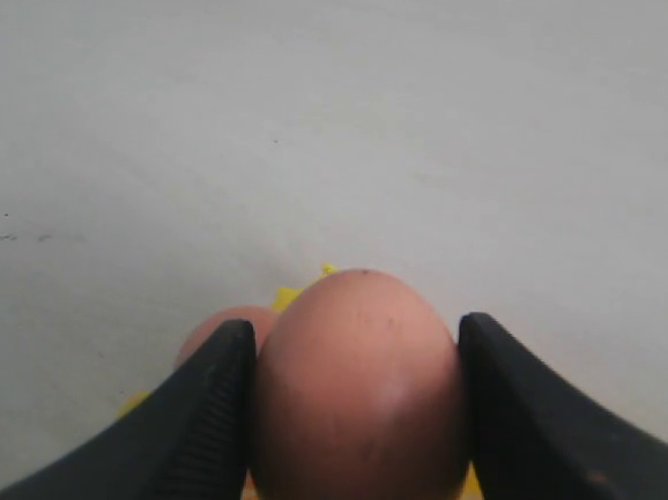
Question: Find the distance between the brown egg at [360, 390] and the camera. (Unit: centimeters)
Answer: Approx. 9.3 centimetres.

